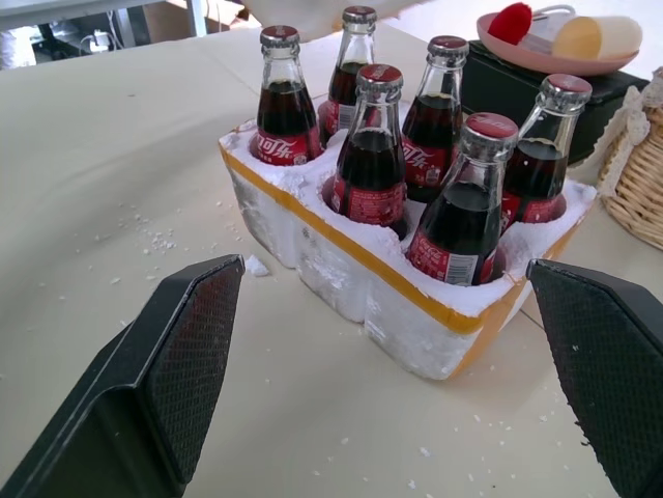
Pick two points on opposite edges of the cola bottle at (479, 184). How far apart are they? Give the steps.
Real size ≈ 9.2 cm
Edges: (442, 281), (506, 118)
Apparent size = sqrt((506 - 442)^2 + (281 - 118)^2) = 175 px
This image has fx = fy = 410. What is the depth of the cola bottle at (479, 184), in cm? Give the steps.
Depth = focal length * real size / apparent size = 410 * 9.2 / 175 = 21.6 cm
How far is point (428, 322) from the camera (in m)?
0.232
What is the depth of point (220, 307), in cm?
8.6
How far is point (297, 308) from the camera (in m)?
0.330
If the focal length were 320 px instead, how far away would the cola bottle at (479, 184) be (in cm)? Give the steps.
Depth = focal length * real size / apparent size = 320 * 9.2 / 175 = 16.8 cm
